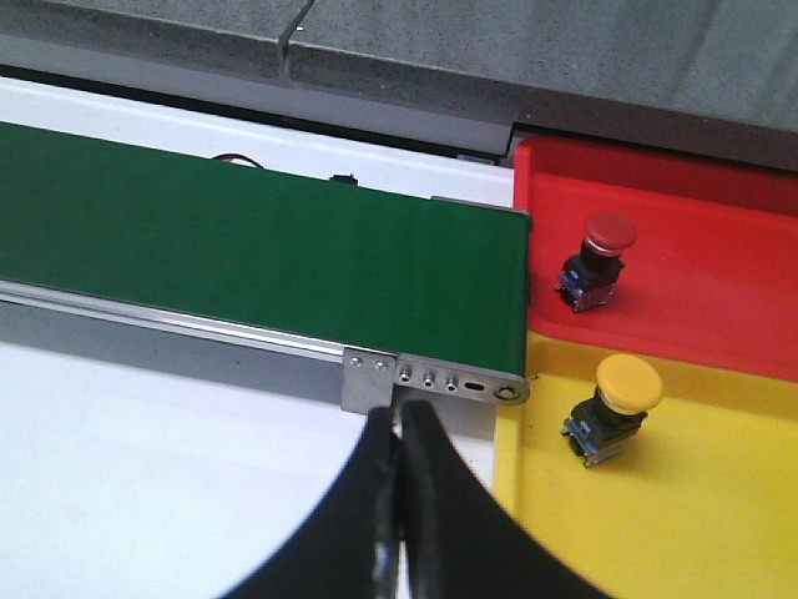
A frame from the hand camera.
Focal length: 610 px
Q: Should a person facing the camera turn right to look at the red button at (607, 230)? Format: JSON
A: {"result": "no"}
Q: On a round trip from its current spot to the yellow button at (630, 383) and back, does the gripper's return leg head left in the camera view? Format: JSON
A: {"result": "yes"}
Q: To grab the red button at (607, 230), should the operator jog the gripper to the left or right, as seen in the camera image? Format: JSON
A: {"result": "right"}
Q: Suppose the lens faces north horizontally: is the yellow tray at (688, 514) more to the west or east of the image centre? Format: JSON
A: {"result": "east"}
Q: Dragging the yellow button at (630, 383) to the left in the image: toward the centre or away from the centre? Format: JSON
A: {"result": "toward the centre"}
